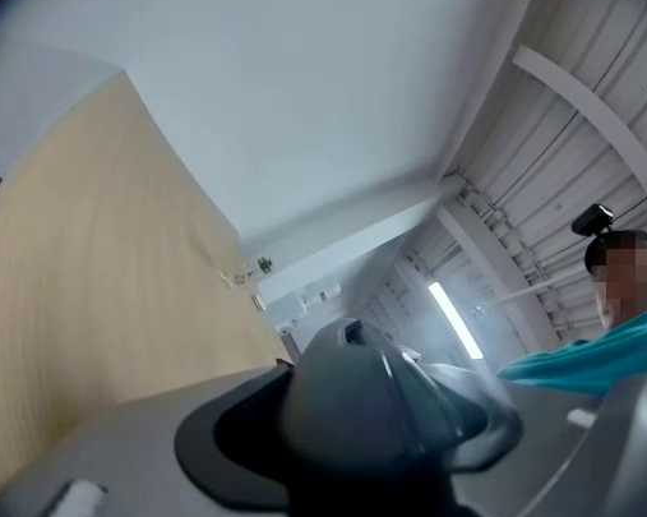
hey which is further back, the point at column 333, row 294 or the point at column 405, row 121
the point at column 333, row 294
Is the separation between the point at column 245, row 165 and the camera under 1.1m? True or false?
true
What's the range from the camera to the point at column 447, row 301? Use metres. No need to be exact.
approximately 1.9m
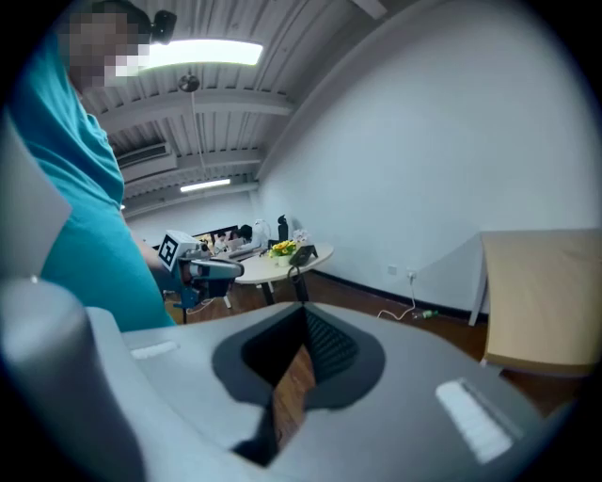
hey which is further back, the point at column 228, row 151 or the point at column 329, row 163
the point at column 228, row 151
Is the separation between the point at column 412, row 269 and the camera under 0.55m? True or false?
false
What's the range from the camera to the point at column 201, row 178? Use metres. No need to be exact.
approximately 3.3m
